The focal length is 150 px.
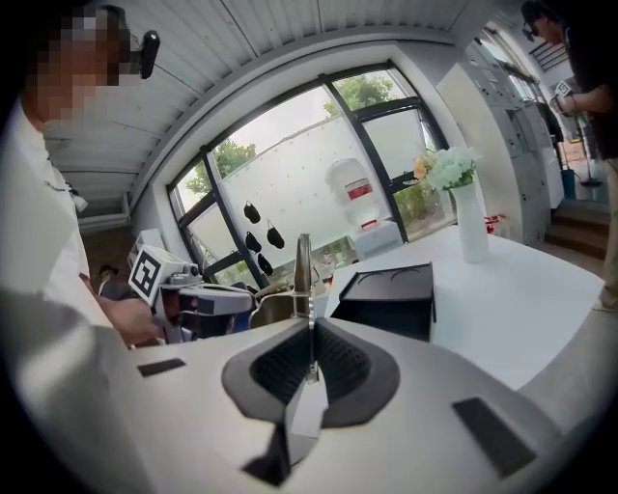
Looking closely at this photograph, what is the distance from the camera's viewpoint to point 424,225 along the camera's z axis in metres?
1.502

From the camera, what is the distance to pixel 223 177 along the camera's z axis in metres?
1.576

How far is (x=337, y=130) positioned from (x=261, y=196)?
1104 millimetres

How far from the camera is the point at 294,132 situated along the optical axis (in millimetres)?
1372

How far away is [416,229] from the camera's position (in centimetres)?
152.1

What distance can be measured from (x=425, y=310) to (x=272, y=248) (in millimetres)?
1584

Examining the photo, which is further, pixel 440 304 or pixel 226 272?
pixel 226 272

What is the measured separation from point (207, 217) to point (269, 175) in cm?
108.3

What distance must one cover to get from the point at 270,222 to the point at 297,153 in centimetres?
81.2

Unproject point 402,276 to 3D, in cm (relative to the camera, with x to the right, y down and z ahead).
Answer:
(24.5, 8.9, 35.8)

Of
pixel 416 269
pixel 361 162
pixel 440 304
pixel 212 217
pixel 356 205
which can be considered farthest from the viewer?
pixel 212 217

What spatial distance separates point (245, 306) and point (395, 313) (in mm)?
310

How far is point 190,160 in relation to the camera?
5.018ft

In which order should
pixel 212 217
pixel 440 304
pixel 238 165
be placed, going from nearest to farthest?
pixel 440 304, pixel 238 165, pixel 212 217

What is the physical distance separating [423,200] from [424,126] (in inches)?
35.46

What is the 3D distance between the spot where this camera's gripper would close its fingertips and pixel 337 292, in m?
0.499

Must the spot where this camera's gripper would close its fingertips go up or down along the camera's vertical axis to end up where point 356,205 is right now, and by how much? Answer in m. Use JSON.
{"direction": "up", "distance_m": 0.297}

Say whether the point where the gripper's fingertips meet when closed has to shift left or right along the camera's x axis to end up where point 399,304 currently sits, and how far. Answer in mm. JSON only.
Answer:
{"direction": "right", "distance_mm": 202}

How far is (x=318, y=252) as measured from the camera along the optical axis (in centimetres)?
168.2

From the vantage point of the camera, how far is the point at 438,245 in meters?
0.513

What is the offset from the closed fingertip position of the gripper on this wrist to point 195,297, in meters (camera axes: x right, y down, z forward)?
(-0.156, 0.021, 0.056)

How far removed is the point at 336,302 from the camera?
504 mm

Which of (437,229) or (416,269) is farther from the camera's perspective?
(437,229)

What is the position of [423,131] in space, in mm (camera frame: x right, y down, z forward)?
(1291, -1315, 1190)

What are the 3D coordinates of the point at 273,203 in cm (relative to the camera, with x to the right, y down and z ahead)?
(-43.3, -45.7, 155.0)

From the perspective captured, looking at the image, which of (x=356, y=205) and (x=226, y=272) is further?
(x=226, y=272)

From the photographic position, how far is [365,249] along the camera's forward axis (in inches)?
35.08
